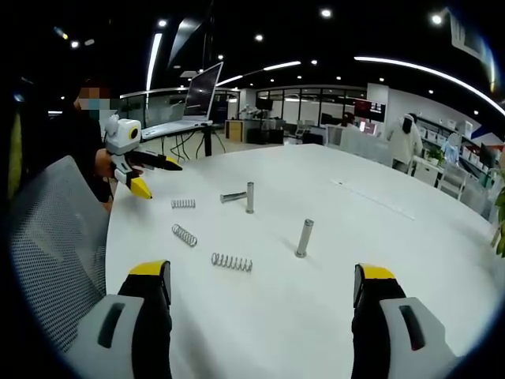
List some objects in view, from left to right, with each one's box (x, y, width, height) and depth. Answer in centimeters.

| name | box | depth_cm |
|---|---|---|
| silver laptop | [141, 62, 82, 78] | 58.0 |
| metal spring | [171, 199, 25, 9] | 32.6 |
| metal spring | [172, 223, 25, 24] | 22.8 |
| black monitor | [183, 62, 40, 59] | 58.6 |
| metal spring | [211, 253, 41, 19] | 20.0 |
| metal pin | [220, 192, 27, 12] | 34.2 |
| metal pin | [246, 182, 8, 32] | 28.7 |
| black monitor | [256, 98, 17, 13] | 447.6 |
| metal pin | [295, 219, 19, 38] | 21.4 |
| white chair | [325, 125, 21, 22] | 213.7 |
| black monitor | [354, 99, 32, 23] | 239.4 |

